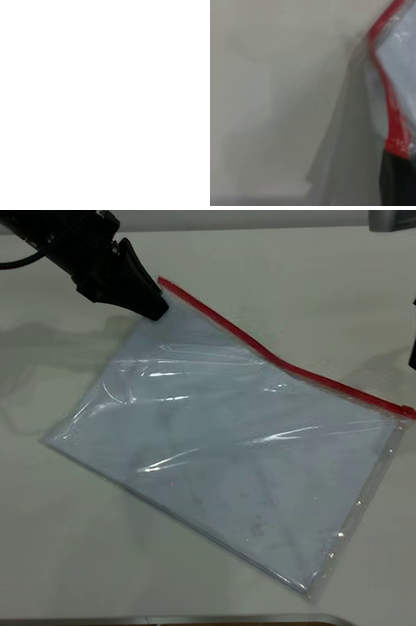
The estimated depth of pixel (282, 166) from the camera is 205 millimetres.
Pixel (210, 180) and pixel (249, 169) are 28 millimetres apart.
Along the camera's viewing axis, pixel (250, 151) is 204 millimetres out.
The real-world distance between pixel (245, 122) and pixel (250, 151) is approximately 25 millimetres.
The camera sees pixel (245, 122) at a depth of 212 millimetres.
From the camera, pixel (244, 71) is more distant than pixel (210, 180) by 39 millimetres.
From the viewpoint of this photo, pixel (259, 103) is 221 millimetres away.
